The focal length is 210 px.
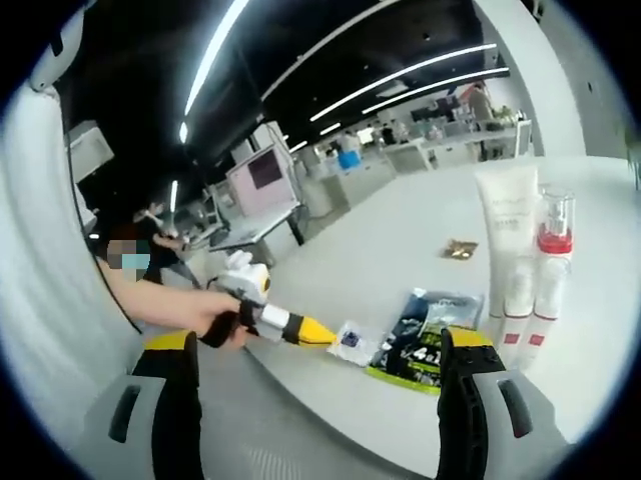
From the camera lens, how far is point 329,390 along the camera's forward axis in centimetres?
21.4

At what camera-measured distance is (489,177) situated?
123 mm

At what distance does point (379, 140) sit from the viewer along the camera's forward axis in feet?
14.646

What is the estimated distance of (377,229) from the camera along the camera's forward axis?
24.19 inches

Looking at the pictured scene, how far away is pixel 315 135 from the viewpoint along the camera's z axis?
4750 millimetres

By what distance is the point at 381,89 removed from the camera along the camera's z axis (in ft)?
12.171

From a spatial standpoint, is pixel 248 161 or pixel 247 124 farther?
pixel 248 161

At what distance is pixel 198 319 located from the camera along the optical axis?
0.241 meters

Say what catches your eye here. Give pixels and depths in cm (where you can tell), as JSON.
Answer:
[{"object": "dark sachet", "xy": [425, 345], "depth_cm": 21.0}, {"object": "clear bottle", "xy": [554, 232]}, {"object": "small sachet", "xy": [356, 338], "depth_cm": 25.7}, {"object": "white table", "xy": [401, 240], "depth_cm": 49.1}, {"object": "white tube", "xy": [508, 232]}]

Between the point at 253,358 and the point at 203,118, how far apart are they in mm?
921

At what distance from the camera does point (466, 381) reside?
0.053 m

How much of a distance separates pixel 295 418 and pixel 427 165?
212.5cm

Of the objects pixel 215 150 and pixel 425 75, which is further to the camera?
pixel 425 75

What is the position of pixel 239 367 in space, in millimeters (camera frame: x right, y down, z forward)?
(-136, 223, 307)

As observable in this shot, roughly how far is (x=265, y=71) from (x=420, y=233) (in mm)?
3518

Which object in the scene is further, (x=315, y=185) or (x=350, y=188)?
(x=315, y=185)

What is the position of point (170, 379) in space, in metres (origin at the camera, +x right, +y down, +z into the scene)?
(-0.057, 0.054, 0.054)

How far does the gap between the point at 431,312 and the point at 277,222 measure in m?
0.533
